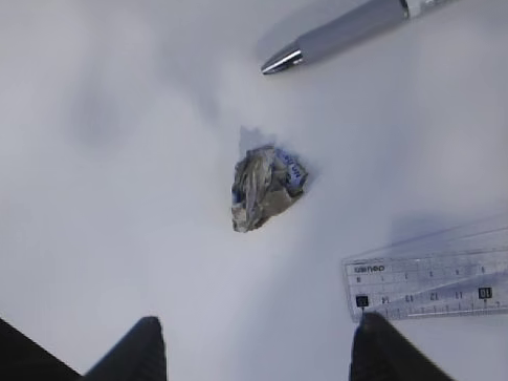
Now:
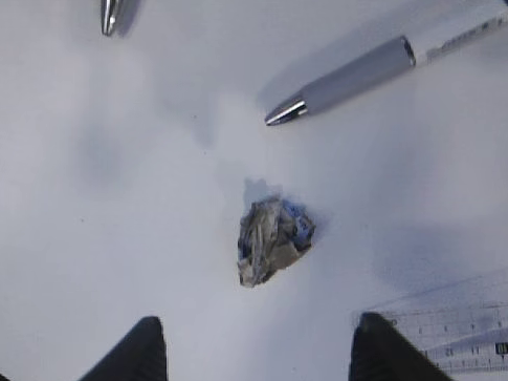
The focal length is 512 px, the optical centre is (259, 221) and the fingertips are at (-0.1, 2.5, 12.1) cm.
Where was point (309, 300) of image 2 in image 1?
[301, 246]
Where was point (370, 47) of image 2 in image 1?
[366, 0]
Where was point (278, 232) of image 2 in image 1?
[271, 178]
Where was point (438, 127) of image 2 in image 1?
[430, 80]
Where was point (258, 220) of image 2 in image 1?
[252, 167]
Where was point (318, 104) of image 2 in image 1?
[314, 54]
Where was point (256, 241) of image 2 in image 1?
[250, 187]
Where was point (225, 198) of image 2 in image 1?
[220, 145]
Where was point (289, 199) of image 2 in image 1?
[283, 148]
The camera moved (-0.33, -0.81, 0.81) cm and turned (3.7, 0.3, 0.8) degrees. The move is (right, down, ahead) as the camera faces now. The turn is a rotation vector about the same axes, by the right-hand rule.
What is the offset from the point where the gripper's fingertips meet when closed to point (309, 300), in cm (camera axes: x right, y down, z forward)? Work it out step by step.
Match in image 1: (301, 246)
Lens distortion: small
With the camera's turn undone = (301, 246) rotated by (-3.7, -0.3, -0.8) degrees = (299, 279)
Shift in y = 279 - 300 = -21 px
Pixels from centre = 279 - 221 = 58 px
Depth = (focal length * move down - pixels from centre * move ahead) / shift = (512 * (-0.81) - 58 * 0.81) / (-21) = (-414.72 - 46.98) / (-21) = -461.7 / (-21) = 22.0 cm
Right of the camera = (x - centre x) * depth / focal length = (309 - 259) * 22.0 / 512 = 2.1 cm
Down from the camera = (y - centre y) * depth / focal length = (300 - 221) * 22.0 / 512 = 3.4 cm
From the fingertips = (right, down, depth) - fingertips = (2.1, 3.4, 22.0) - (-0.1, 2.5, 12.1) = (2.2, 0.9, 9.9) cm
Between the fingers? no
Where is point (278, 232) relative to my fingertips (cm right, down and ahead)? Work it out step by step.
Match in image 1: (271, 178)
Lens distortion: small
With the camera's turn undone = (271, 178) rotated by (-3.7, -0.3, -0.8) degrees = (268, 211)
Shift in y = 211 - 232 = -21 px
Pixels from centre = 211 - 221 = -10 px
Depth = (focal length * move down - pixels from centre * move ahead) / shift = (512 * (-0.81) - (-10) * 0.81) / (-21) = (-414.72 - (-8.1)) / (-21) = -406.62 / (-21) = 19.4 cm
Right of the camera = (x - centre x) * depth / focal length = (278 - 259) * 19.4 / 512 = 0.7 cm
Down from the camera = (y - centre y) * depth / focal length = (232 - 221) * 19.4 / 512 = 0.4 cm
From the fingertips = (right, down, depth) - fingertips = (0.7, 0.4, 19.4) - (-0.1, 2.5, 12.1) = (0.8, -2.1, 7.3) cm
Between the fingers? no
